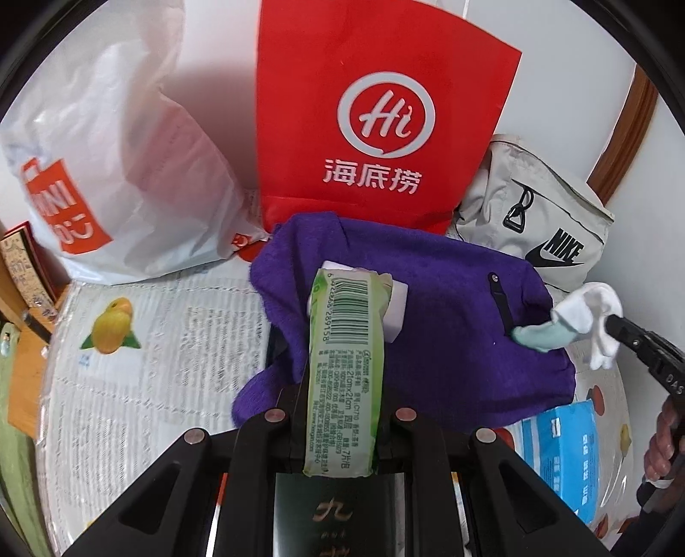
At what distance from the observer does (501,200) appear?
0.283m

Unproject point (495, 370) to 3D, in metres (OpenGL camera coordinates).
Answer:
(0.169, -0.078, -0.239)

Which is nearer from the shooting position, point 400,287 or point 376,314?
point 376,314

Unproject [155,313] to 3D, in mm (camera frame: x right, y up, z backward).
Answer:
(-183, -16, -217)

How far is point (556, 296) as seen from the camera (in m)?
0.338

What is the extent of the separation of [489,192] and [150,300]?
16.79 inches

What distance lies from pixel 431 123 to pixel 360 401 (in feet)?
0.754

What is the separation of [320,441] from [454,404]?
0.193m

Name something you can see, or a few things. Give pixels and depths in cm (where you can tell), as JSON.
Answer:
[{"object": "purple towel", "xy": [428, 300], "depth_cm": 27.5}, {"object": "white Miniso plastic bag", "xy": [107, 172]}, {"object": "white sponge block", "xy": [396, 313], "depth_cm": 22.0}, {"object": "green tissue pack", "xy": [345, 364], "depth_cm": 8.0}]

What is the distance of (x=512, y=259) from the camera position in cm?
30.3

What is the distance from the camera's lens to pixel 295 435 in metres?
0.072

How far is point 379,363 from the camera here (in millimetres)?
81

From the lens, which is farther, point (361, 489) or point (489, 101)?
point (489, 101)

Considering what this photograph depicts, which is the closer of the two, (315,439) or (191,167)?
(315,439)

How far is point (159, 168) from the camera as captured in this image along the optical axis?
0.458 ft

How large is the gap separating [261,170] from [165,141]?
4.29 inches

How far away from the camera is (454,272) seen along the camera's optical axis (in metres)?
0.305

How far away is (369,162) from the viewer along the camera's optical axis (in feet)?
0.737
